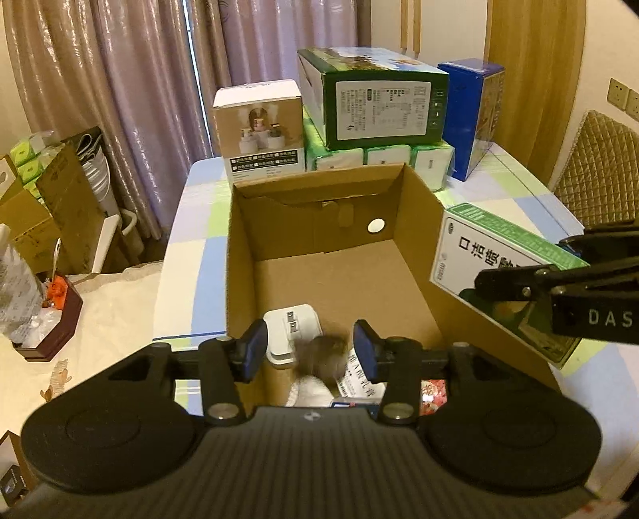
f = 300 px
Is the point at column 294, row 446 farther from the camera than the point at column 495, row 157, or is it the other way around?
point at column 495, row 157
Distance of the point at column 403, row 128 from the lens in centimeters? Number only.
42.8
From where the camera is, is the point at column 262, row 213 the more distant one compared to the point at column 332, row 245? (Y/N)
N
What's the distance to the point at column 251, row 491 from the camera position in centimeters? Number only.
3.8
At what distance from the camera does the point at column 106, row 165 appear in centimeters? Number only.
113.4
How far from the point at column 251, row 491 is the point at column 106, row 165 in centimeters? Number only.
153.8
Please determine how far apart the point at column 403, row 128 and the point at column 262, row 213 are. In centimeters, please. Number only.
26.4
